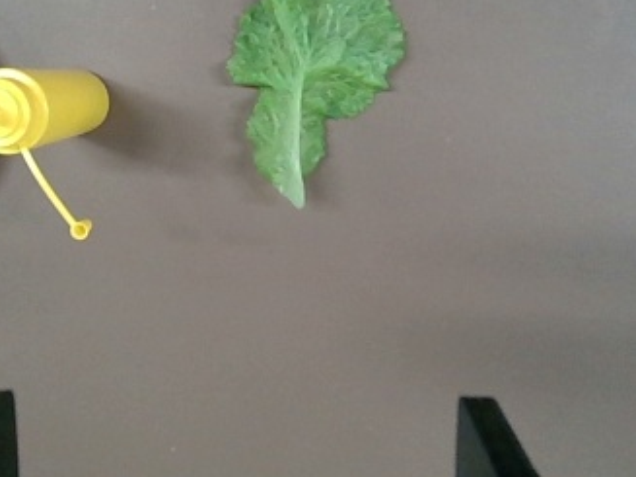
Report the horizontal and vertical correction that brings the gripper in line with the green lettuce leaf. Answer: 1.3 inches to the right and 3.3 inches up.
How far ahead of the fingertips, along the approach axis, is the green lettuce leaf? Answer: 14.9 inches.
